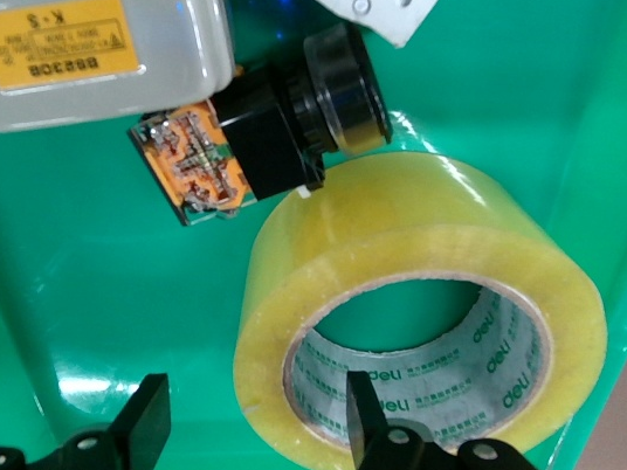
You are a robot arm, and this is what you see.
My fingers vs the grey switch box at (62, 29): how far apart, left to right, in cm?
3.3 centimetres left

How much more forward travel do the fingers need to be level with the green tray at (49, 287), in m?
roughly 0.017 metres

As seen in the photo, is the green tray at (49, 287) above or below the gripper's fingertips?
above

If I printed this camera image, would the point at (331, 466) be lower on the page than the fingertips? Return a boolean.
true

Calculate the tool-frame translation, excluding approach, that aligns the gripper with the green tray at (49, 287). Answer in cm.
8.3 centimetres left, 3.5 centimetres up

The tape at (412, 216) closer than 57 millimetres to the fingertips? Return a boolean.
false

